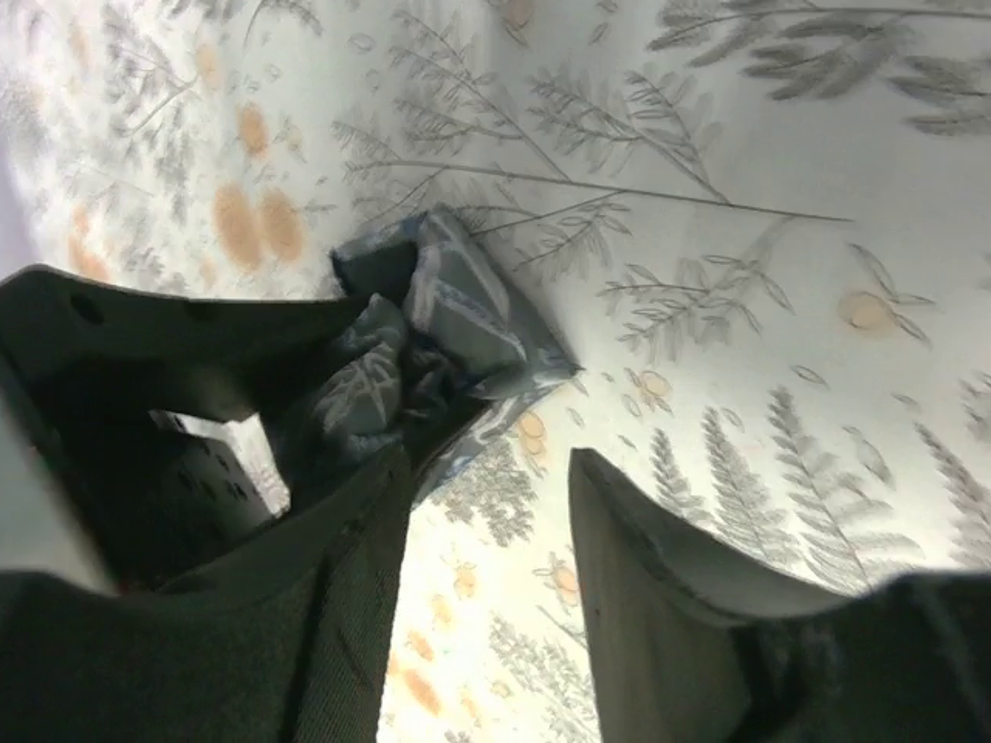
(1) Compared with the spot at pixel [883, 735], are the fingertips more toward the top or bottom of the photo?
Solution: top
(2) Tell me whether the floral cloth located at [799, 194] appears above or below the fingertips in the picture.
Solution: above
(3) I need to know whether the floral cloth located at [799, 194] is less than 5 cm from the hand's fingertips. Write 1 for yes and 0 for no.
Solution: 0
